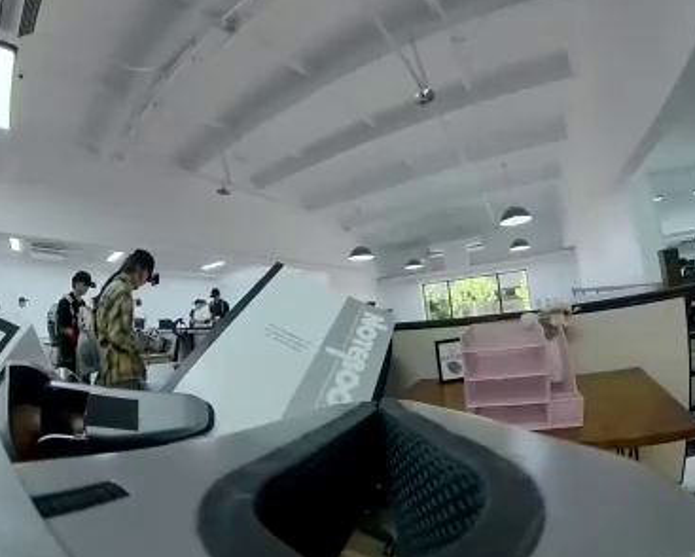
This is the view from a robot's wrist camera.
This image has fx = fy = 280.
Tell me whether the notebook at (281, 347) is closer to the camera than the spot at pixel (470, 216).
Yes
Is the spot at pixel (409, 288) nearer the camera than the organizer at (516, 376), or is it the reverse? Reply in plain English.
It's the organizer at (516, 376).
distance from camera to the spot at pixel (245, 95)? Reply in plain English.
9.6 ft or so.
